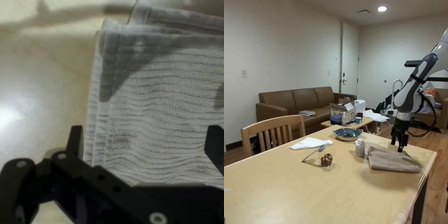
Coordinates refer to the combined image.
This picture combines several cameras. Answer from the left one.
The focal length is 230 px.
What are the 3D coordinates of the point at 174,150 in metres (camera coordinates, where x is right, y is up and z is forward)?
(0.057, -0.035, 0.212)

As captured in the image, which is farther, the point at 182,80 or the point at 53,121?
the point at 53,121

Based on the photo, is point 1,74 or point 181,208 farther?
point 1,74

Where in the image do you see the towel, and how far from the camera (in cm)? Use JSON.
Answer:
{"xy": [167, 118], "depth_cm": 19.6}

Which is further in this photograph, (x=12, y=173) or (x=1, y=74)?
(x=1, y=74)

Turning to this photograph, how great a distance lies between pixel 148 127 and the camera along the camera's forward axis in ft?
0.66

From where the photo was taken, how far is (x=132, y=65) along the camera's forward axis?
171 mm

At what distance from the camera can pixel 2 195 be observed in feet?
0.28

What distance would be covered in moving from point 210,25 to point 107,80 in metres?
0.09

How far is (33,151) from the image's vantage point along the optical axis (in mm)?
221

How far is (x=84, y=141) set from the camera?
0.21 meters

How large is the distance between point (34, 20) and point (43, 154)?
12.5 centimetres

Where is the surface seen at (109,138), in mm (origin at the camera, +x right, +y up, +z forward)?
(-2, -23, 204)

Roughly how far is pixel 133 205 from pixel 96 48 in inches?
4.95

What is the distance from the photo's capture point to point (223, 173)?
141 mm

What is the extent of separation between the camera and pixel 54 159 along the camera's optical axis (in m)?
0.11

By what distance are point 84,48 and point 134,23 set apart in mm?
42

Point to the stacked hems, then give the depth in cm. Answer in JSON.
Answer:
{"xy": [102, 134], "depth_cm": 20.1}

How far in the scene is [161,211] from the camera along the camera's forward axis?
72 millimetres
